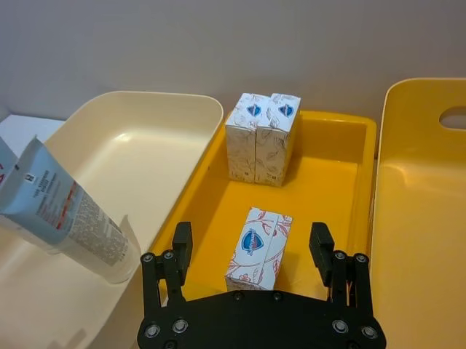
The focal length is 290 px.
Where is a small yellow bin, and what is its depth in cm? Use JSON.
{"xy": [328, 187], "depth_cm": 35.8}
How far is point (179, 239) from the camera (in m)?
0.156
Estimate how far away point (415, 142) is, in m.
0.331
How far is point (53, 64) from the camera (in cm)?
46.8
